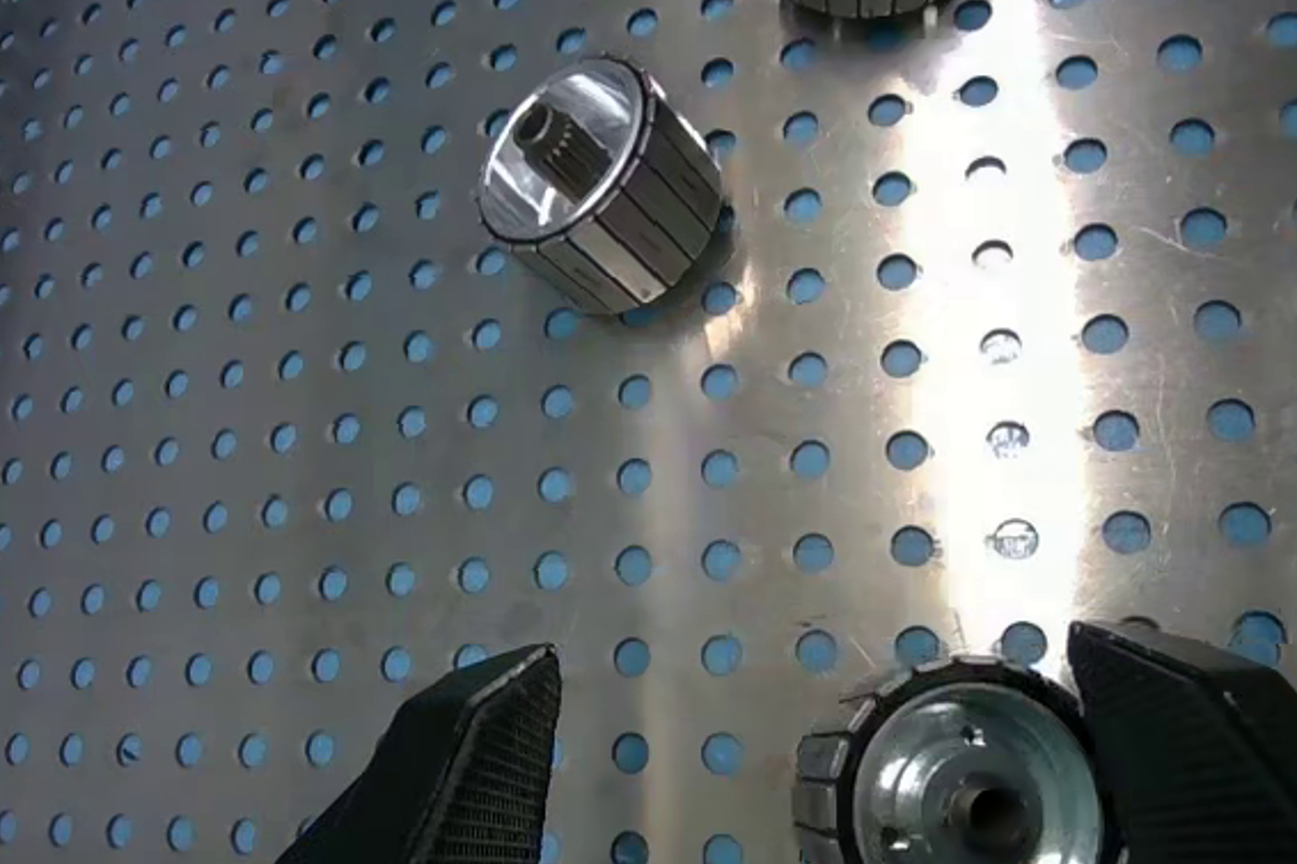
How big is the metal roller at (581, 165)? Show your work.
True size ≈ 3.7 cm
Edges: (520, 104), (686, 270)
Size in pixels = √((686 - 520)² + (270 - 104)²) = 235 px
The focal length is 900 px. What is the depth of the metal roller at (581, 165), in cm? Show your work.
Depth = focal length · true size / size in pixels = 900 · 3.7 / 235 = 14.2 cm
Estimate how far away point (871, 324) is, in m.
0.148
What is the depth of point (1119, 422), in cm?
13.4
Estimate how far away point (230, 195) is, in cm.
20.3
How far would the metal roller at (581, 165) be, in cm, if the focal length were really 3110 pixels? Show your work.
Depth = focal length · true size / size in pixels = 3110 · 3.7 / 235 = 49.0 cm
